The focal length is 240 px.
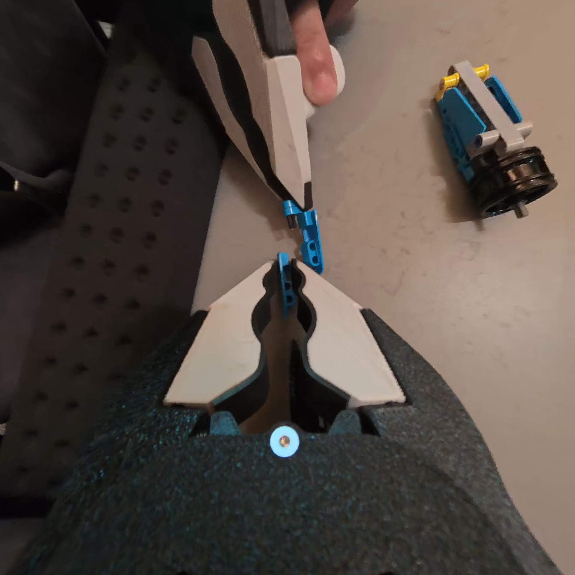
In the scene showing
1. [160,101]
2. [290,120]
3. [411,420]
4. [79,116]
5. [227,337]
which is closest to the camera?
[411,420]

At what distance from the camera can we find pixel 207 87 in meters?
0.139

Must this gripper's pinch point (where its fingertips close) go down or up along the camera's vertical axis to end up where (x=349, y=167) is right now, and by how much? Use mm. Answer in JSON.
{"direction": "up", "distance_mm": 64}

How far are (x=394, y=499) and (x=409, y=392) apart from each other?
0.090ft

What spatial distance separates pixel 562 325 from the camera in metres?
0.131

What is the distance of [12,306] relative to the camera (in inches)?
6.77

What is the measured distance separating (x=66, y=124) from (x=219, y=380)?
0.243 m

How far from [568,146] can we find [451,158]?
0.063 metres

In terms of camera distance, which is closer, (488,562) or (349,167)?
(488,562)

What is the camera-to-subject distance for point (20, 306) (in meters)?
0.174

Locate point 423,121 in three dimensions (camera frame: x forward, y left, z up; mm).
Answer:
(156, -88, 107)

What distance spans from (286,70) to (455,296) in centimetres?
14.2

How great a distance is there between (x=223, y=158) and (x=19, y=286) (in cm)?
17.6

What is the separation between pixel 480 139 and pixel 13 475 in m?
0.326

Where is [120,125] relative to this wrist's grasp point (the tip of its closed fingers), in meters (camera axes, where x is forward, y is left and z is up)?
(0.012, 0.113, 0.095)

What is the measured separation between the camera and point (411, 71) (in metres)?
0.161

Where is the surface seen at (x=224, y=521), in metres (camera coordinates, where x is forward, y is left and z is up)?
(0.041, 0.011, -0.040)

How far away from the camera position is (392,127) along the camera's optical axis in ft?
0.520

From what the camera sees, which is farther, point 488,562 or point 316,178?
point 316,178

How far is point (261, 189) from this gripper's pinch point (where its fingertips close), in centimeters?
5.7

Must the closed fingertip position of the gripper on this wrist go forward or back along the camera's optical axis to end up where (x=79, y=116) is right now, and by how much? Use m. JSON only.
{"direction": "forward", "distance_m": 0.036}

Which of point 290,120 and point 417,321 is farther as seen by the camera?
point 417,321

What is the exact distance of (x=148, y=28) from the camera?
172mm

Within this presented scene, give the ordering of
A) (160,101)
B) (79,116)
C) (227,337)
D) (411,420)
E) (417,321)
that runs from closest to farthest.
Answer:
(411,420) → (227,337) → (417,321) → (160,101) → (79,116)

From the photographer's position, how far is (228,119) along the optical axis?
0.138m

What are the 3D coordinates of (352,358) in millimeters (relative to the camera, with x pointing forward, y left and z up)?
(75, -20, -22)

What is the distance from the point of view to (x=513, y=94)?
0.490ft
